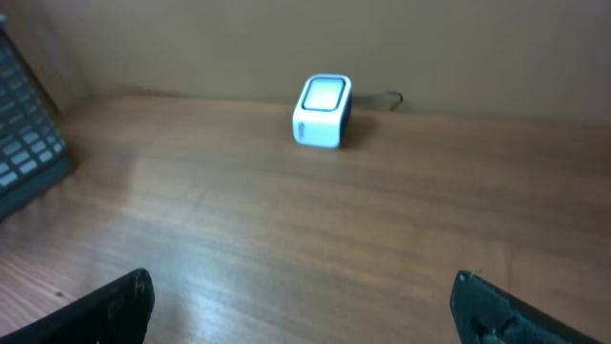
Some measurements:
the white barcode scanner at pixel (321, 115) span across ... 0.097 m
